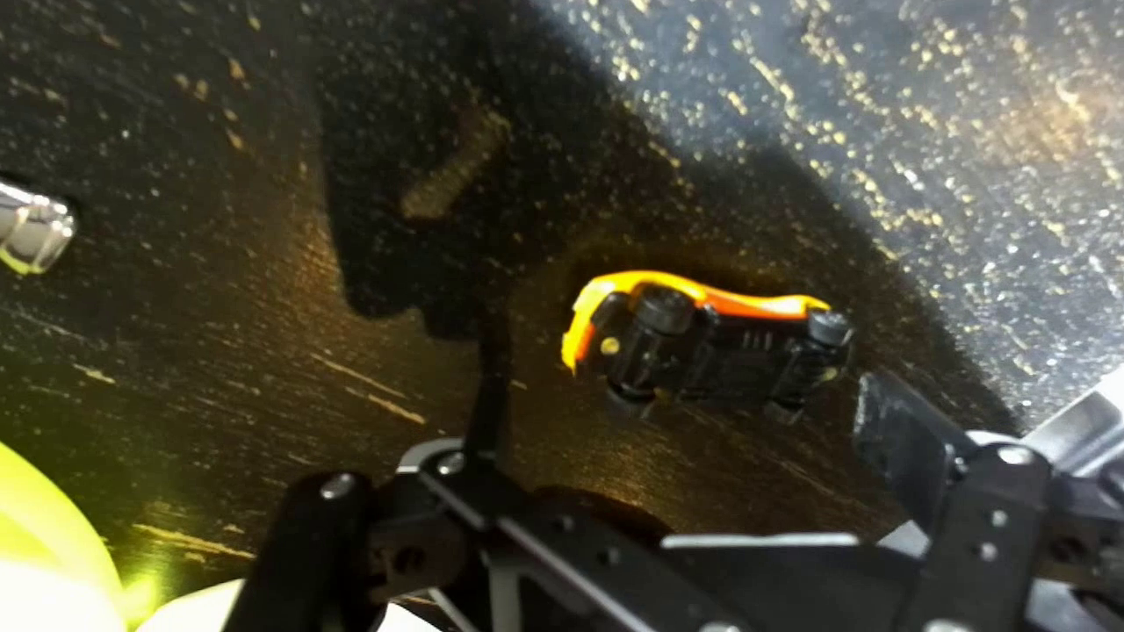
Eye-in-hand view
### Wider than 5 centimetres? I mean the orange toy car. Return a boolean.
false

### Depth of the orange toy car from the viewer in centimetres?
14.1 centimetres

